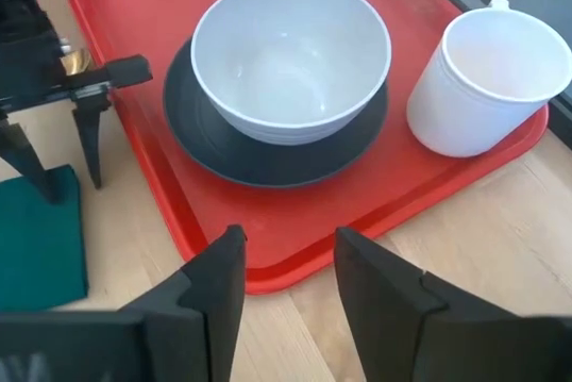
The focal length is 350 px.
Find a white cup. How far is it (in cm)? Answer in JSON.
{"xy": [488, 78], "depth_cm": 26.2}
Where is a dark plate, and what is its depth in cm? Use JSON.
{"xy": [197, 138], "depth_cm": 29.8}
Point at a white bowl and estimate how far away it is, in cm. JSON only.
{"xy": [291, 63], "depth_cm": 32.2}
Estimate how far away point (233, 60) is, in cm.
30.7
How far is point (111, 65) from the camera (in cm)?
28.6
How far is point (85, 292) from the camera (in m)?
0.274
